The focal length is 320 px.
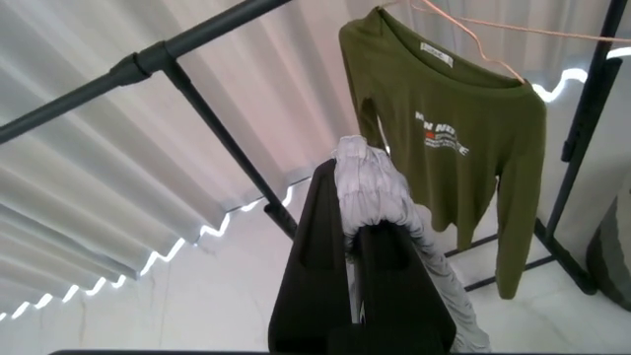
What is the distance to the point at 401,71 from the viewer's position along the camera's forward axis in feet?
1.91

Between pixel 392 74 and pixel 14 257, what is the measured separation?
194.5cm

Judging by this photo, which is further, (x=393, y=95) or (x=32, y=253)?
(x=32, y=253)

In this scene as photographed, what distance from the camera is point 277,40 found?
1.14 metres

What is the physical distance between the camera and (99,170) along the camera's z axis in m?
1.30

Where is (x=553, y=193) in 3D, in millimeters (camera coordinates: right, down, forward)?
(930, 58, 1227)

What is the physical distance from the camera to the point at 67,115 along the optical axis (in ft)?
3.66

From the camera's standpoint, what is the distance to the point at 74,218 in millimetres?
1434

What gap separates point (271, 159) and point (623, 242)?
1261 millimetres

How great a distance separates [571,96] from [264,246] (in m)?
1.60

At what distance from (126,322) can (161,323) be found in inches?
8.93

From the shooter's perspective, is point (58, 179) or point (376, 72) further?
point (58, 179)

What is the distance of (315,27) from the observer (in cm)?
112.9

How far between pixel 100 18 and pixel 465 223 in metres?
1.17

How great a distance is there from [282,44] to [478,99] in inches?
32.97

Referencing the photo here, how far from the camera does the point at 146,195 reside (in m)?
1.47

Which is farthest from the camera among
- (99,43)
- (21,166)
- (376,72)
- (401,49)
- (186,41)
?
(21,166)

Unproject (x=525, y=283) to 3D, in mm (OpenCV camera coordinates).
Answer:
(721, 356, 1075)

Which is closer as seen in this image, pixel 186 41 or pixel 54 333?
pixel 186 41

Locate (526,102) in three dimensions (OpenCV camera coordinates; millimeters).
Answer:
(302, -108, 449)

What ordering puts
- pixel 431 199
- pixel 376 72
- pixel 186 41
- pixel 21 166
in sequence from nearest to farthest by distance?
pixel 186 41 < pixel 376 72 < pixel 431 199 < pixel 21 166

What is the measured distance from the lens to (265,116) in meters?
1.38

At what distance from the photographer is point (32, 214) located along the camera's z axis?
1341 mm
